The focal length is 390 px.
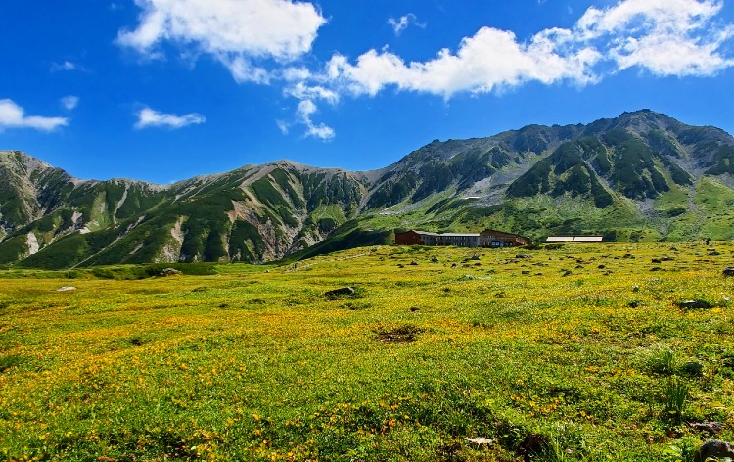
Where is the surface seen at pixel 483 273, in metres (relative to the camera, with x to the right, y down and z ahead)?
(22.63, 8.24, 76.25)

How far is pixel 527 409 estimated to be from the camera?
1596 cm

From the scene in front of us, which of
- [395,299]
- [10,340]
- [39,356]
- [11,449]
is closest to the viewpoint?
[11,449]

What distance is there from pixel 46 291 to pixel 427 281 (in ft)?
228

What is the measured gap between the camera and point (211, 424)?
16.4m

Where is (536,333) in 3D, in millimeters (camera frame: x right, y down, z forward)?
(11327, 6822, 26281)

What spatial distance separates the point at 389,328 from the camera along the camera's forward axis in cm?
3266

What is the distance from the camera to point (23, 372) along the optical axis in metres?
25.1

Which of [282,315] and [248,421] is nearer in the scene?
[248,421]

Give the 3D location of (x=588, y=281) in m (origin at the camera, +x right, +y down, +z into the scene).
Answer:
(27.78, 6.32, 49.38)

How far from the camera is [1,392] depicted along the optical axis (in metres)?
20.7

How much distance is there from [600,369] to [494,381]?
531 centimetres

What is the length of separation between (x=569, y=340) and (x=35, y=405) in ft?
94.7

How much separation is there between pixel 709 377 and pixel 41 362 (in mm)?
38414

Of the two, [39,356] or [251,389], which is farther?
[39,356]

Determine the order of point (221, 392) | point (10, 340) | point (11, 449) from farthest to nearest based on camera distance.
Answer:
point (10, 340) → point (221, 392) → point (11, 449)

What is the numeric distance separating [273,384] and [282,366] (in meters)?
2.82

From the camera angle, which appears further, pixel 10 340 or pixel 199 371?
pixel 10 340

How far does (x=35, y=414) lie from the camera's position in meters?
18.0

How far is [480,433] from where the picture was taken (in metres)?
15.0

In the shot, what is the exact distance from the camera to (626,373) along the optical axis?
18.4m

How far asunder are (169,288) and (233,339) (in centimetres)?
5293

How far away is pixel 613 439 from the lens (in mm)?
13281
